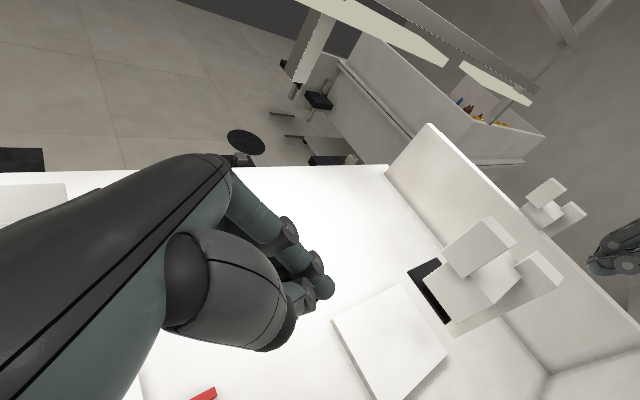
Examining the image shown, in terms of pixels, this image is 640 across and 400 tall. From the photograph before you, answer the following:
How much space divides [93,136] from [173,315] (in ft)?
7.929

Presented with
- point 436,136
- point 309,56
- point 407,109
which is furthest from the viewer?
point 407,109

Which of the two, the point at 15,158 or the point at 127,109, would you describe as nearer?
the point at 15,158

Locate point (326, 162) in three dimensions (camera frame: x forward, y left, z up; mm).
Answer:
(1995, -44, 255)

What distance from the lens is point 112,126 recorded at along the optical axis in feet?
6.827

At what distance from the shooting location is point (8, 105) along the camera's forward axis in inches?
71.01

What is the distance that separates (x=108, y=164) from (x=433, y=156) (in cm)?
192.6

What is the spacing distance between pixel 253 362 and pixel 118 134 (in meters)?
2.079

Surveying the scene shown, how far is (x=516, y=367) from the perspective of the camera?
1006 millimetres

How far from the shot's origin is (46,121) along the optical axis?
73.04 inches

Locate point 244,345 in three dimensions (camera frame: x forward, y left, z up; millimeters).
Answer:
(108, 28, -54)

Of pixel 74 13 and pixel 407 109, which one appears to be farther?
pixel 74 13

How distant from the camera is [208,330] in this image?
0.290 ft

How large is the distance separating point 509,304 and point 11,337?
785 millimetres

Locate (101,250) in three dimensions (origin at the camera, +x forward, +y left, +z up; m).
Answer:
(0.064, 0.047, -0.011)

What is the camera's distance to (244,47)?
13.710ft

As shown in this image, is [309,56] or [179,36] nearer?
[309,56]

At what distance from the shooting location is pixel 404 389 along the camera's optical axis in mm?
731

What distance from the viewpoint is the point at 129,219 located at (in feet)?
0.244

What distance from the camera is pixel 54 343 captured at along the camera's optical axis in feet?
0.161

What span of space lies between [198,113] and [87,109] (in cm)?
80.6

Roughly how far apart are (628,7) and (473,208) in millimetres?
5209

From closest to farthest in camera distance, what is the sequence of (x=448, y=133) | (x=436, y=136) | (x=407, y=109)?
(x=436, y=136), (x=448, y=133), (x=407, y=109)
